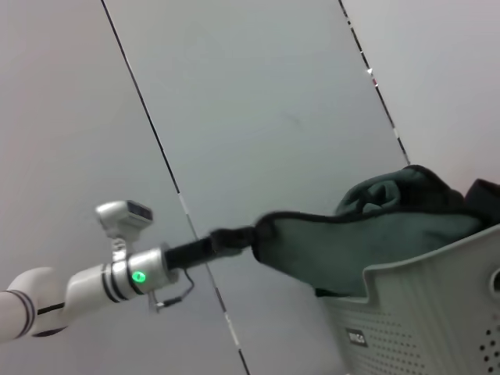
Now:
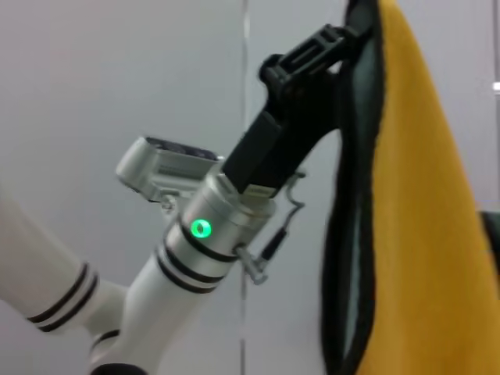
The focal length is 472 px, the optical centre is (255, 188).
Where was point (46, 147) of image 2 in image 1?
[20, 262]
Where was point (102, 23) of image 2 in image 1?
[28, 146]
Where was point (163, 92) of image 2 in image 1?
[98, 181]
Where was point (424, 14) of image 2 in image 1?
[284, 38]
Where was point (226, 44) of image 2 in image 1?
[134, 124]
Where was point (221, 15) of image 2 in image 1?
[121, 102]
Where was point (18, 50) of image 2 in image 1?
out of view
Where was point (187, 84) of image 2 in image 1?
[114, 168]
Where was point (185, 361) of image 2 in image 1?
out of view
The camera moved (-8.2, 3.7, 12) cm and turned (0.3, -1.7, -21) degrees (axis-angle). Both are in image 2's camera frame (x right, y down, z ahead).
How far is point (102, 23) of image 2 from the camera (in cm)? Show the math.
Match in image 1: (28, 146)
Lens distortion: small
Corrected for the turn = (28, 146) rotated by (-0.3, 1.7, 21) degrees = (74, 74)
Disparity in y = 74 - 23 = 51 px
Pixels from centre = 74 - 188 = -114 px
Depth = (focal length × move down - pixels from centre × move ahead) / disparity = (472 × 3.7 - (-114) × 12) / 51 = (1746.4 - (-1368)) / 51 = 3114.4 / 51 = 61.1 cm
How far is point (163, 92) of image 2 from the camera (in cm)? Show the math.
Match in image 1: (98, 181)
Lens distortion: small
Corrected for the turn = (98, 181) rotated by (-0.3, 1.7, 21) degrees = (125, 131)
Disparity in y = 131 - 92 = 39 px
Pixels from centre = 131 - 188 = -57 px
Depth = (focal length × move down - pixels from centre × move ahead) / disparity = (472 × 3.7 - (-57) × 12) / 39 = (1746.4 - (-684)) / 39 = 2430.4 / 39 = 62.3 cm
